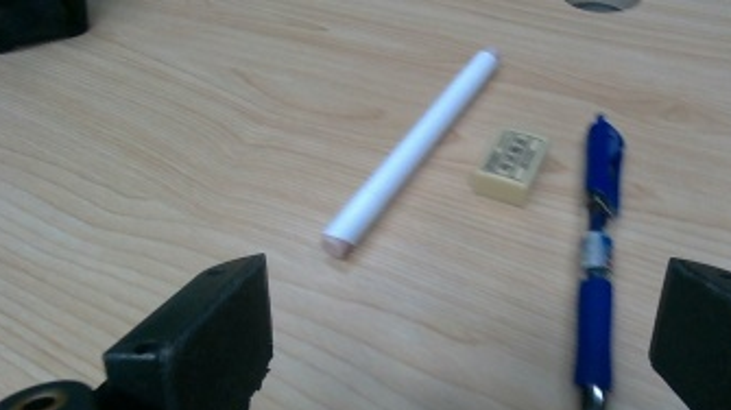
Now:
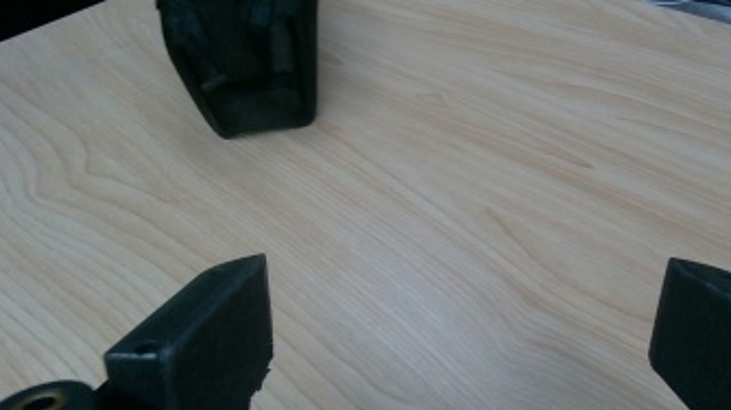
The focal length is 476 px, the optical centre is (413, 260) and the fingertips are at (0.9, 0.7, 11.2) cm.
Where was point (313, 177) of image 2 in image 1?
[84, 70]
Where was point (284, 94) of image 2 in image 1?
[47, 3]
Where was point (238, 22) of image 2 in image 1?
out of view
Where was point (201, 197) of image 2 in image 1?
out of view
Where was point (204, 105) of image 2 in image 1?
out of view
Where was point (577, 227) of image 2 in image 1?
[304, 70]
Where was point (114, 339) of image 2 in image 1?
out of view
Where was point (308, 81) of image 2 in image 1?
out of view
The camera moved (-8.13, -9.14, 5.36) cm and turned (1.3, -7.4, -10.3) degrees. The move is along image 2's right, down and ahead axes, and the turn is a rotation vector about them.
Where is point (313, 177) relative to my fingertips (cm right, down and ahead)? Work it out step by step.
Match in image 1: (84, 70)
Lens distortion: small
Without the rotation = (84, 70) rotated by (-1.3, 7.4, 10.3) degrees = (204, 49)
Disparity in y = 49 - 177 = -128 px
Pixels from centre = 49 - 260 = -211 px
Depth = (focal length * move down - pixels from centre * move ahead) / disparity = (476 * (-9.14) - (-211) * 5.36) / (-128) = (-4350.64 - (-1130.96)) / (-128) = -3219.68 / (-128) = 25.2 cm
Right of the camera = (x - centre x) * depth / focal length = (313 - 413) * 25.2 / 476 = -5.3 cm
Down from the camera = (y - centre y) * depth / focal length = (177 - 260) * 25.2 / 476 = -4.4 cm
From the fingertips = (right, down, depth) - fingertips = (-5.3, -4.4, 25.2) - (0.9, 0.7, 11.2) = (-6.2, -5.1, 14.0) cm
Between the fingers? no
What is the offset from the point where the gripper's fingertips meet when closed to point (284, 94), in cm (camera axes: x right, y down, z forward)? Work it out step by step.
Match in image 1: (47, 3)
Lens distortion: small
Without the rotation = (47, 3) rotated by (-1.3, 7.4, 10.3) degrees = (184, -15)
Disparity in y = -15 - 94 = -109 px
Pixels from centre = -15 - 260 = -275 px
Depth = (focal length * move down - pixels from centre * move ahead) / disparity = (476 * (-9.14) - (-275) * 5.36) / (-109) = (-4350.64 - (-1474)) / (-109) = -2876.64 / (-109) = 26.4 cm
Right of the camera = (x - centre x) * depth / focal length = (284 - 413) * 26.4 / 476 = -7.2 cm
Down from the camera = (y - centre y) * depth / focal length = (94 - 260) * 26.4 / 476 = -9.2 cm
From the fingertips = (right, down, depth) - fingertips = (-7.2, -9.2, 26.4) - (0.9, 0.7, 11.2) = (-8.1, -9.9, 15.2) cm
Between the fingers? no
